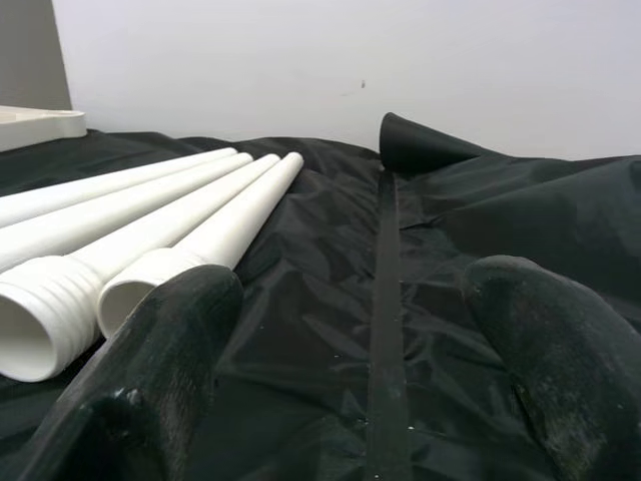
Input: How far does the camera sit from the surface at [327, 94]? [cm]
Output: 61.9 centimeters
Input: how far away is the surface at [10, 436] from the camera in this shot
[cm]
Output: 14.3 centimeters
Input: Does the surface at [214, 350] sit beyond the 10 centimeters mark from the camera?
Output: No
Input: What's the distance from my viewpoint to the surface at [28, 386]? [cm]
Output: 16.3 centimeters
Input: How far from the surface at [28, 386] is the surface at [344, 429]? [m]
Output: 0.129 meters
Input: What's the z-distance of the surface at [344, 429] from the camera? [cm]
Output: 15.8 centimeters
